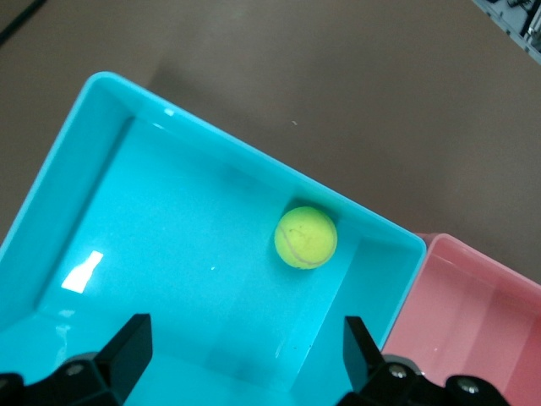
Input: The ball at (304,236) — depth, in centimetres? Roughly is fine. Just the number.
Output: 32
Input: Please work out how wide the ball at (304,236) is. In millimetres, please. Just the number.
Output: 64
